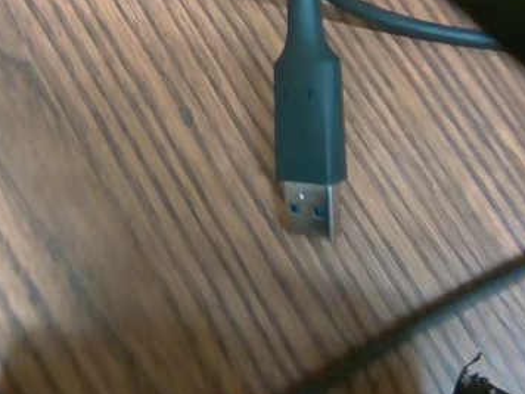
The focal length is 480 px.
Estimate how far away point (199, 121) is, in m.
0.118
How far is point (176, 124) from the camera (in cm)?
11.7
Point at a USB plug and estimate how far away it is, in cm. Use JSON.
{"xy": [308, 93], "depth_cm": 10.5}
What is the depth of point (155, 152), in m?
0.115
